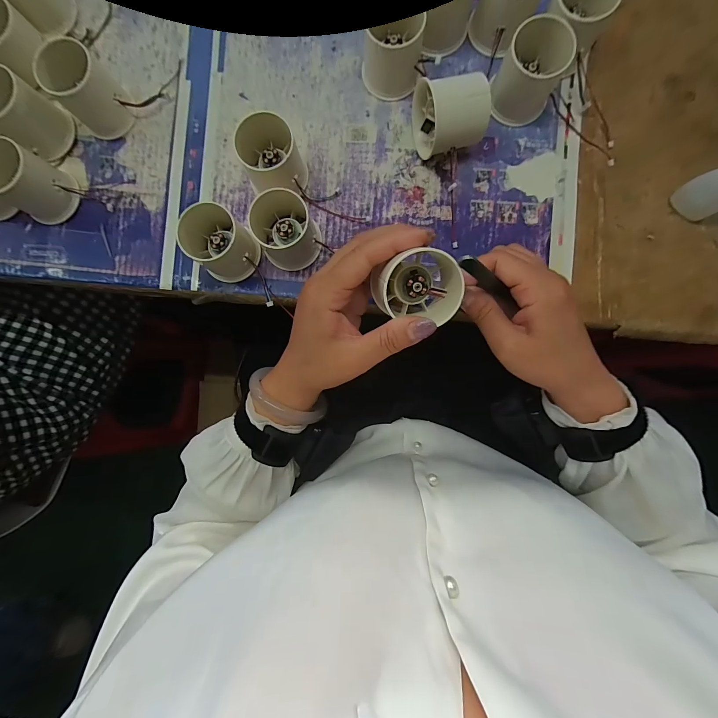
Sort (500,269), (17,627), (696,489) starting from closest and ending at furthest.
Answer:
(500,269) → (696,489) → (17,627)

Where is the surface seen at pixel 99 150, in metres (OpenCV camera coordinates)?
(-0.261, -0.210, 0.316)

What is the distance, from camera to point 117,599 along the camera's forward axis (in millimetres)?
232

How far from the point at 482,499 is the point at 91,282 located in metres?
0.407

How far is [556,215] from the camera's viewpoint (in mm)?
297

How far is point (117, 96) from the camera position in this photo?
0.972 ft

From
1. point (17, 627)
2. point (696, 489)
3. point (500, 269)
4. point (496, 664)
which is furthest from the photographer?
point (17, 627)

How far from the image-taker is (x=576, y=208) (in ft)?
0.970

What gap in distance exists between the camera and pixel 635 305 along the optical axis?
29.0 cm

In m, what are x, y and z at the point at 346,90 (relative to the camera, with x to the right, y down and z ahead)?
(-0.012, -0.263, 0.308)

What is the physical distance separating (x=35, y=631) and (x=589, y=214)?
1510mm

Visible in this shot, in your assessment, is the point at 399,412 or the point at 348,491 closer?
the point at 348,491

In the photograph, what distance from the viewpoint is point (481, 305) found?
0.229m

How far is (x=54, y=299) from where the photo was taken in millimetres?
473

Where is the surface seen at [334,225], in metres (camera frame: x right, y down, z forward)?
(-0.024, -0.130, 0.307)

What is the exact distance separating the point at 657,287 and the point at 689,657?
28.0 cm

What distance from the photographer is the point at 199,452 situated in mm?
276

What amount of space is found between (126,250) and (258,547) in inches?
11.97

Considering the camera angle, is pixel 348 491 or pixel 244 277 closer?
pixel 348 491

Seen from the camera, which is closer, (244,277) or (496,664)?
(496,664)

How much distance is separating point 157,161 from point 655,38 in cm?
49.2

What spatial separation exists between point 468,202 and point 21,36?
43.7cm

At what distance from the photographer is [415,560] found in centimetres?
18.4
